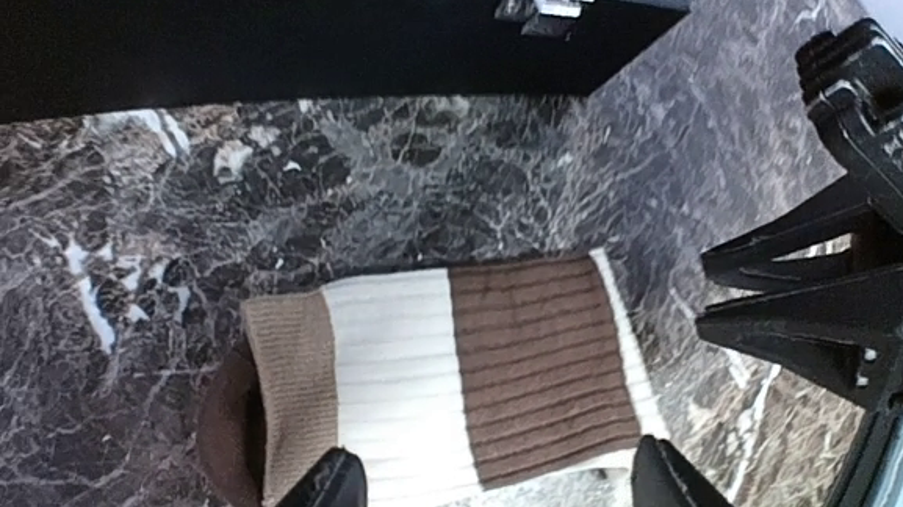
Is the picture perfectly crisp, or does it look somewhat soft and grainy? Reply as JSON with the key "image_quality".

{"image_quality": "somewhat soft and grainy"}

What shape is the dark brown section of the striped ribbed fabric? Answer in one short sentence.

It is roughly a four-sided block, close to a square.

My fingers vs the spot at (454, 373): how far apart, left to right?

Left by 1.3cm

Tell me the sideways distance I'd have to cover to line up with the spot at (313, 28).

Left by 5.4cm

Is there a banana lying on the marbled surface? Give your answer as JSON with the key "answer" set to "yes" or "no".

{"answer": "no"}

